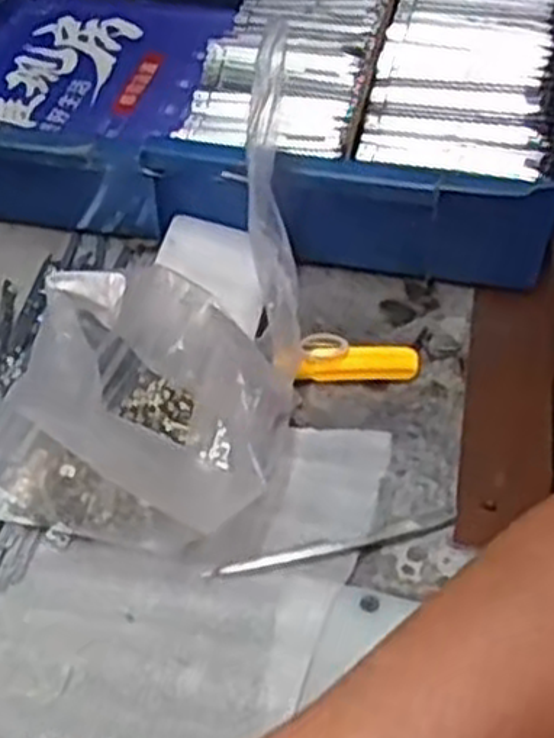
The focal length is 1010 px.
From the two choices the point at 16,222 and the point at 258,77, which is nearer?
the point at 258,77

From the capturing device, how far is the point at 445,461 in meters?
0.47

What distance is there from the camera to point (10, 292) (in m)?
0.54

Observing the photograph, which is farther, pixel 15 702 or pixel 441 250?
pixel 441 250

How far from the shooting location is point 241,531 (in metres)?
0.44

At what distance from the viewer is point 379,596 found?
0.42 m

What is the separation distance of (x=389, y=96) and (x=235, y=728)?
0.33 metres

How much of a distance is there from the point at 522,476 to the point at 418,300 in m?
0.12

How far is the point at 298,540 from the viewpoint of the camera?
1.436 feet

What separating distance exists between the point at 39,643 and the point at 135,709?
47 mm

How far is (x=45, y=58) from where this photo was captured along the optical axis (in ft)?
2.25

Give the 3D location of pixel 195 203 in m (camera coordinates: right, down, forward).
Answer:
(-0.043, -0.086, 0.522)

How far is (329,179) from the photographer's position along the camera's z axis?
0.48 meters

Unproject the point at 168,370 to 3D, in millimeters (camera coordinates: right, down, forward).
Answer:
(-50, 0, 466)

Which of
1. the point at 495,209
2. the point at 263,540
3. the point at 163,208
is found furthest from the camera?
the point at 163,208

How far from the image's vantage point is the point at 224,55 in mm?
591

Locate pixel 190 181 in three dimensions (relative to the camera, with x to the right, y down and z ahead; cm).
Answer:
(-4.4, -9.5, 50.7)

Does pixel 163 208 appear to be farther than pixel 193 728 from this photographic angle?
Yes

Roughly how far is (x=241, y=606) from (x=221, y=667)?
0.082ft

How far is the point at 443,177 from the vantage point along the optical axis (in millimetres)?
475

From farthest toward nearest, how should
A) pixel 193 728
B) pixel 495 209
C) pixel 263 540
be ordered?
pixel 495 209
pixel 263 540
pixel 193 728

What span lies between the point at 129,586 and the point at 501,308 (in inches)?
9.23

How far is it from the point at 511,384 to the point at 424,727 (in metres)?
0.24
